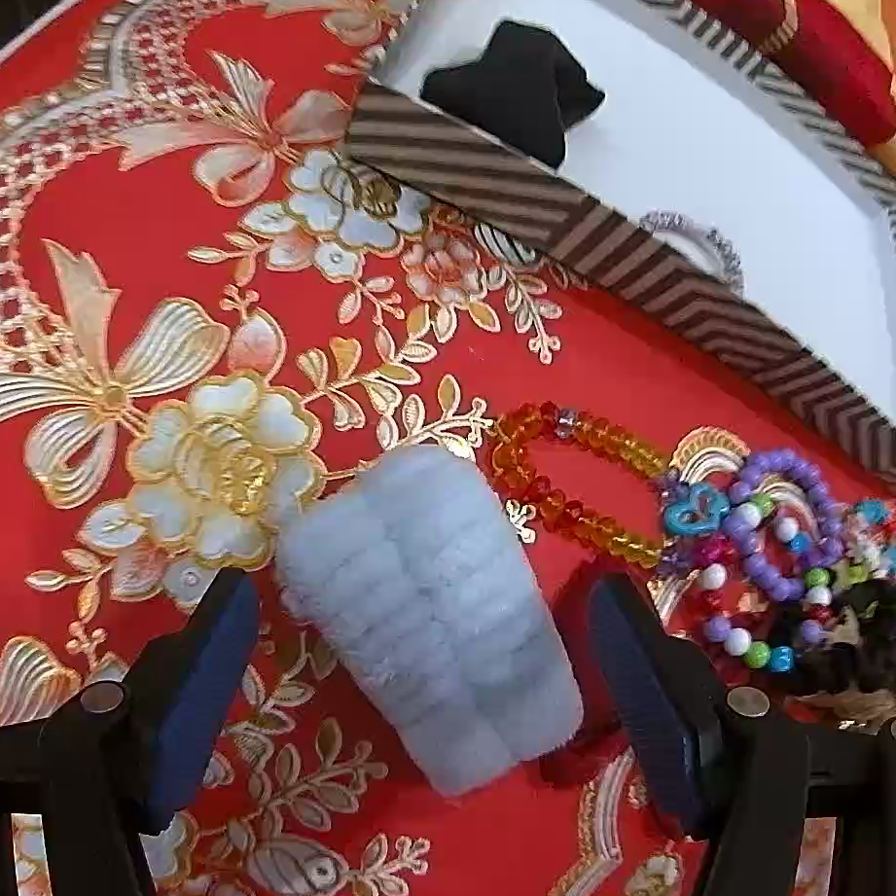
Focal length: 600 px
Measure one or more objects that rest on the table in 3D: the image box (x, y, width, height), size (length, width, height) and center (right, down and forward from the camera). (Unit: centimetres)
1. white fluffy scrunchie: [275, 446, 307, 350], [7.8, 4.6, 4.2], [-0.5, 4.4, 13.6] cm

